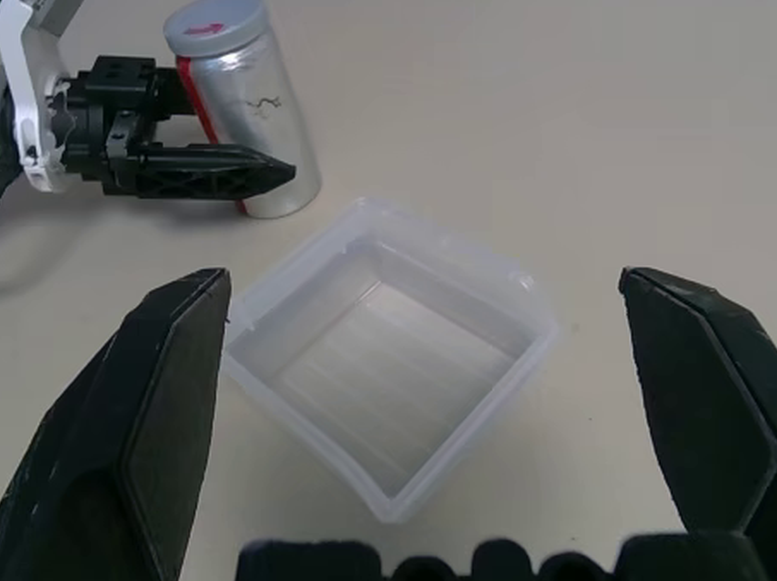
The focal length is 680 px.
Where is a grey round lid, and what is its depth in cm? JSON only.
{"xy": [216, 23], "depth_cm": 32.2}
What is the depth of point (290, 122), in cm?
35.8
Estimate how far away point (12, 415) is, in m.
0.306
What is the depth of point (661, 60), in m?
0.404
